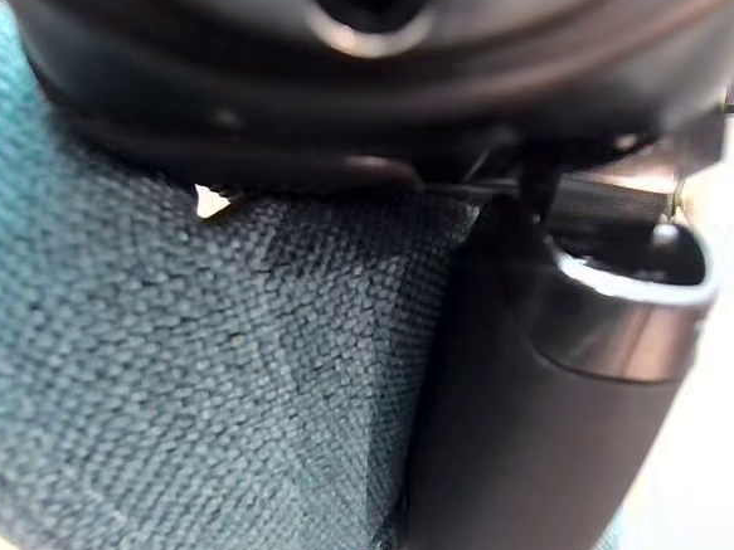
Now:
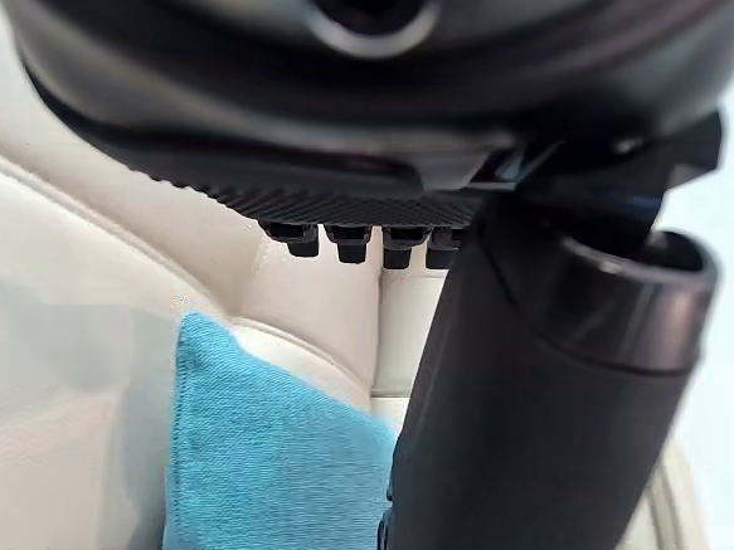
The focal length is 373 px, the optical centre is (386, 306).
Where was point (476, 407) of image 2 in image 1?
on the gripper
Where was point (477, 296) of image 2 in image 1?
on the gripper
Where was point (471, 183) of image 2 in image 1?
on the gripper
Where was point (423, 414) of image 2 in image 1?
on the gripper
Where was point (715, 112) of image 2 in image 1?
on the gripper
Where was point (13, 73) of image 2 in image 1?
hidden
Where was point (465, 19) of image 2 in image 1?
on the gripper
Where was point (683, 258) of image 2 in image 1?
on the gripper
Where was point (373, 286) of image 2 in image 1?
hidden
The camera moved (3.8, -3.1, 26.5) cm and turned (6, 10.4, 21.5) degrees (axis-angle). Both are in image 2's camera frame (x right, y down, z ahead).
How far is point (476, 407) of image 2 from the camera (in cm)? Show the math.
Match in image 1: it moves with the camera, so can't triangulate
Depth by eye ≈ 5.8 cm
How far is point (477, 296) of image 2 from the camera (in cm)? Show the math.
Match in image 1: it moves with the camera, so can't triangulate
Depth by eye ≈ 5.7 cm
